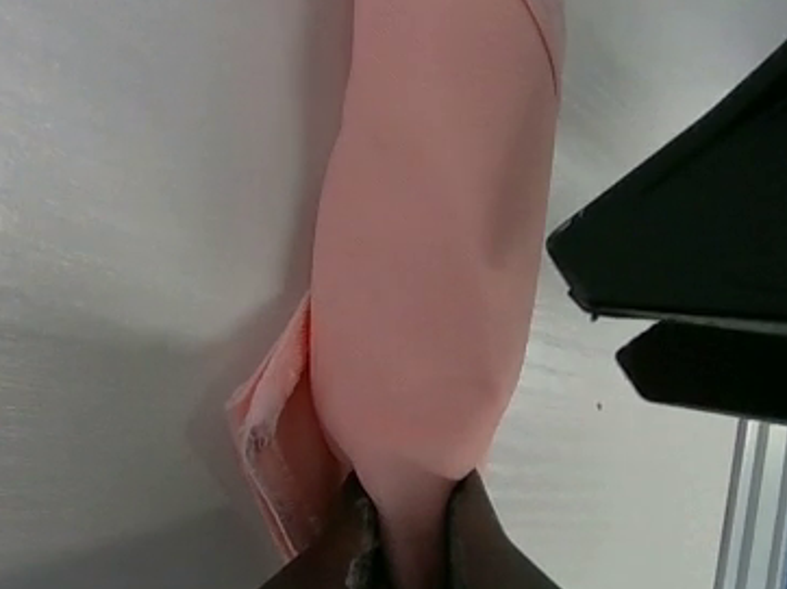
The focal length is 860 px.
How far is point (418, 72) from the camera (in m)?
0.134
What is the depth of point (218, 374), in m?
0.131
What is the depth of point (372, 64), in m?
0.135
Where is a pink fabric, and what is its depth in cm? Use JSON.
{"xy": [390, 377], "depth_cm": 13.1}
